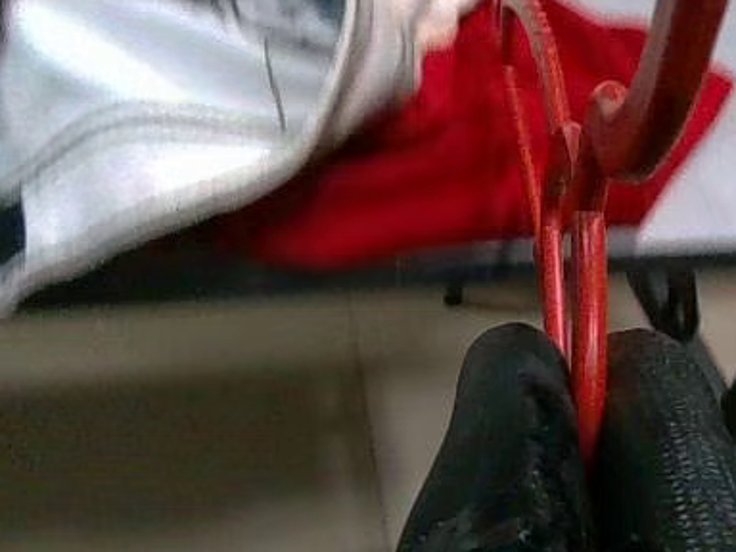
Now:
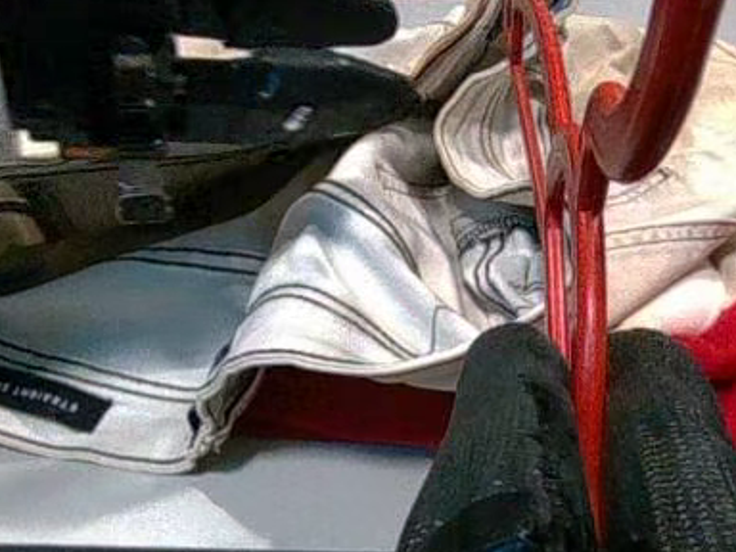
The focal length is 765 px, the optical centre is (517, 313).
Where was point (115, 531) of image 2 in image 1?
out of view
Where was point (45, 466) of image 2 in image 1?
out of view
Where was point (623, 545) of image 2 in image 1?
on the gripper
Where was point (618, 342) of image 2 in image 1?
on the gripper
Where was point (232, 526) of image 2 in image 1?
out of view
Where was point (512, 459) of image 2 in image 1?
on the gripper
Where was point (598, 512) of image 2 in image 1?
on the gripper
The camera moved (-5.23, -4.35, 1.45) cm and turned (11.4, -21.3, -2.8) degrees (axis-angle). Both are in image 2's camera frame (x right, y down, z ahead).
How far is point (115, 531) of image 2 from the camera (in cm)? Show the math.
Match in image 1: out of view, so can't triangulate
Depth ≈ 22.1 cm
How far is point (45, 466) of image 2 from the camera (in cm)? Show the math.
Match in image 1: out of view, so can't triangulate
Depth ≈ 23.9 cm
